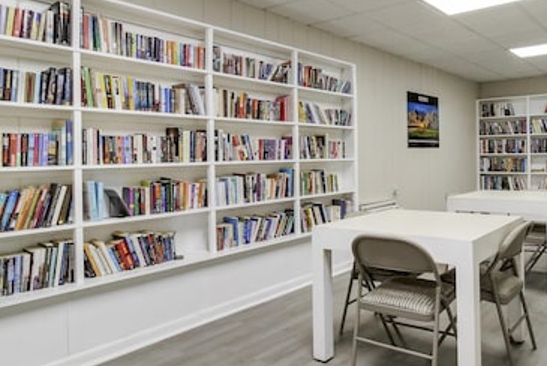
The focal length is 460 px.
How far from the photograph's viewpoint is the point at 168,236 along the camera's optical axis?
3447mm

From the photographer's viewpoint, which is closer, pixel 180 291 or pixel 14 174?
pixel 14 174

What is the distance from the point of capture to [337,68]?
201 inches

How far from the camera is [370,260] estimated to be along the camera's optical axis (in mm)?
2378

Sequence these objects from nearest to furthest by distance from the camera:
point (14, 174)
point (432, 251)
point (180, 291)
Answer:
point (432, 251) → point (14, 174) → point (180, 291)

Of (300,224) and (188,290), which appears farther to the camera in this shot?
(300,224)

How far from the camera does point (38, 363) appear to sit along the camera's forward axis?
285 cm

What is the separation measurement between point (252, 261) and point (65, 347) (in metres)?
1.52

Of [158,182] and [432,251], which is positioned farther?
[158,182]

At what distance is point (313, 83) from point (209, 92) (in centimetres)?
132

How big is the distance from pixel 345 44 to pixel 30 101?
3.46 m

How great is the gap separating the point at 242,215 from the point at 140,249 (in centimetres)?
115

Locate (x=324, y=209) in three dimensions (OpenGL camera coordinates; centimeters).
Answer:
(53, -26, -465)

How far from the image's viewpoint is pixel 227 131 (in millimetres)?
4060

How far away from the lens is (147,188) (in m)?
3.32

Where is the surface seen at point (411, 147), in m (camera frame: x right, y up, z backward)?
(1.96, 0.50, -6.33)

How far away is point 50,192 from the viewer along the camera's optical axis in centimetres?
289

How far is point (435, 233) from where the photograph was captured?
232cm

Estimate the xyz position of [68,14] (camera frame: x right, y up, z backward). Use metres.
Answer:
(-1.22, 1.03, -2.96)

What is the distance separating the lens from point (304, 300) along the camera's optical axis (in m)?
3.96

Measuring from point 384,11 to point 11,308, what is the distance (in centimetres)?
370

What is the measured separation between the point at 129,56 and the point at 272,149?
1445mm

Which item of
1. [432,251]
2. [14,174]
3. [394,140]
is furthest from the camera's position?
[394,140]
